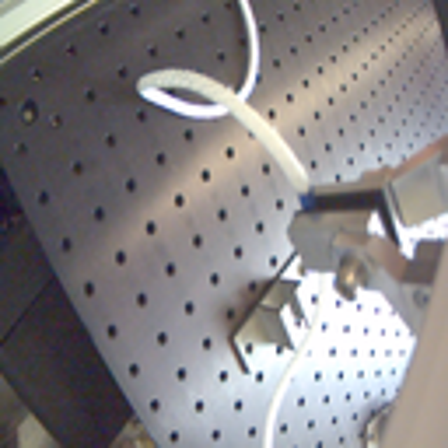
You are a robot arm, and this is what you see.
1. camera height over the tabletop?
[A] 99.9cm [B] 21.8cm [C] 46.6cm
[B] 21.8cm
